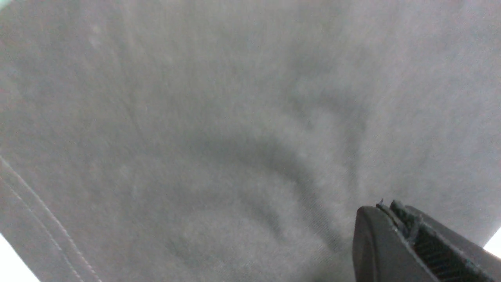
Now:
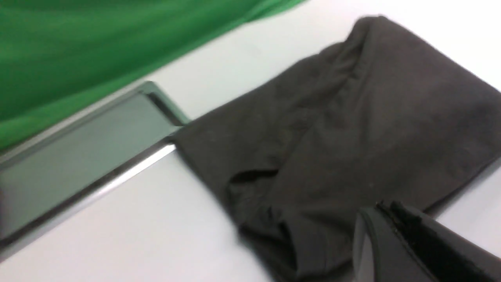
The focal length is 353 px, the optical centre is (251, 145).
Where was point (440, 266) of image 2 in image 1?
on the gripper
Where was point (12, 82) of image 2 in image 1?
out of view
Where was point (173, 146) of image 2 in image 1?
out of view
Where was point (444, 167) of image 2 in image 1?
out of view
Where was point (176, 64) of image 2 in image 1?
out of view
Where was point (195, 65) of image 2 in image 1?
out of view
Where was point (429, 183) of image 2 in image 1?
out of view
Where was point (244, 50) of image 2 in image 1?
out of view
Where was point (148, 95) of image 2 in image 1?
out of view
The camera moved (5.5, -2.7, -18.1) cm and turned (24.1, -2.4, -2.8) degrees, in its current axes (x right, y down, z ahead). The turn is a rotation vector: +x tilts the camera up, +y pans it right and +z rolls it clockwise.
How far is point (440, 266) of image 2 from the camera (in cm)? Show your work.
Match in image 1: it moves with the camera, so can't triangulate
Estimated depth ~ 8.5 cm
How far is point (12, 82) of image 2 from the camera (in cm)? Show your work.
Match in image 1: out of view, so can't triangulate
Estimated depth ~ 38.0 cm
